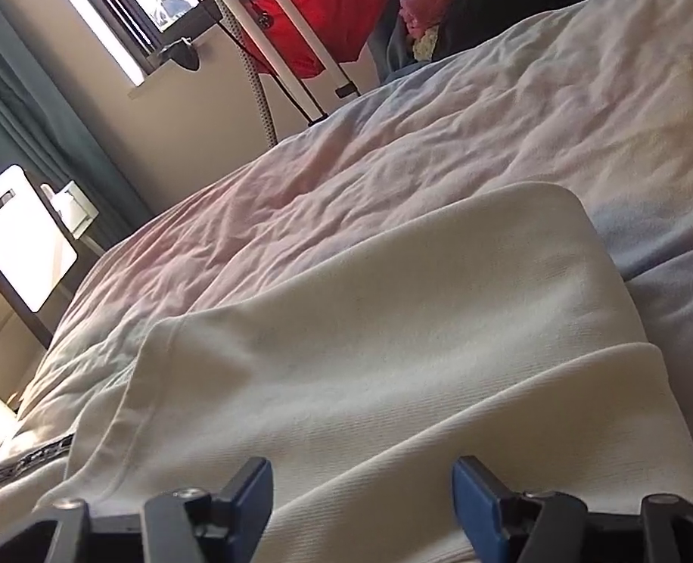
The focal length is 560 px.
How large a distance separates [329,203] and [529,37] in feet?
0.92

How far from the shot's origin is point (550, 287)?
0.636 ft

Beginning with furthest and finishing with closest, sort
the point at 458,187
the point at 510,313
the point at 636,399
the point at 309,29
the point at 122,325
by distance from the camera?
the point at 309,29, the point at 122,325, the point at 458,187, the point at 510,313, the point at 636,399

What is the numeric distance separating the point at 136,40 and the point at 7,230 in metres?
0.83

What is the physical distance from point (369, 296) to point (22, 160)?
1988 mm

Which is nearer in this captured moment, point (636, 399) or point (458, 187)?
point (636, 399)

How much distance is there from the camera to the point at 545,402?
14.8 cm

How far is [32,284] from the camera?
4.452 ft

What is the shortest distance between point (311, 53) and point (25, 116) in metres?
1.14

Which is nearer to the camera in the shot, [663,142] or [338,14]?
[663,142]

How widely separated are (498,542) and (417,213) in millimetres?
330

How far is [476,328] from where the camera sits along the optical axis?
0.20 metres

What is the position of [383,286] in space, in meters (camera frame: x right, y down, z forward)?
(0.015, 0.002, 0.234)

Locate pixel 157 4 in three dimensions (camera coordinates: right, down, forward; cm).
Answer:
(-64.7, -96.3, 170.0)

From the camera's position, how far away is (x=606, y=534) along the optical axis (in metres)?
0.08

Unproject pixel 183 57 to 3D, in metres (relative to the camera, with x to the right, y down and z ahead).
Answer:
(-0.514, -0.718, 1.638)

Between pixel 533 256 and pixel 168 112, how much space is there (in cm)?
179.6

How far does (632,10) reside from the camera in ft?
1.47

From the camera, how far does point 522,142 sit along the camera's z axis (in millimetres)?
407

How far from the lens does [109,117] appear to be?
180.6 centimetres

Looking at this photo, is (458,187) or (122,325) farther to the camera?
(122,325)

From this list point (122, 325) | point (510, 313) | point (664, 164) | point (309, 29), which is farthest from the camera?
point (309, 29)

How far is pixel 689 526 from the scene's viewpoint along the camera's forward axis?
0.240 feet
